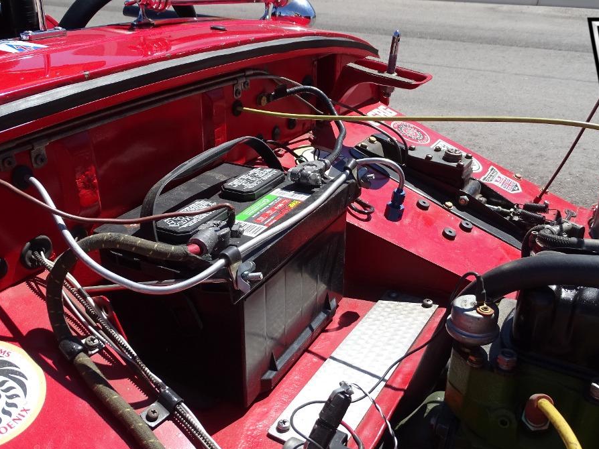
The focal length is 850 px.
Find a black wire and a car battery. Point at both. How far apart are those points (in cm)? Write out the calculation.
Black wire: pixel (434, 333), depth ≈ 89.0 cm
Car battery: pixel (225, 313), depth ≈ 73.2 cm
Offset across the image ≈ 21.3 cm
Depth offset = 89.0 - 73.2 = 15.8 cm
Distance = √(offset across the image² + depth offset²) = √(21.3² + 15.8²) = 26.5 cm
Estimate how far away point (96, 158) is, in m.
0.778
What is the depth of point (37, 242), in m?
0.734
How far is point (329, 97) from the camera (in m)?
1.146
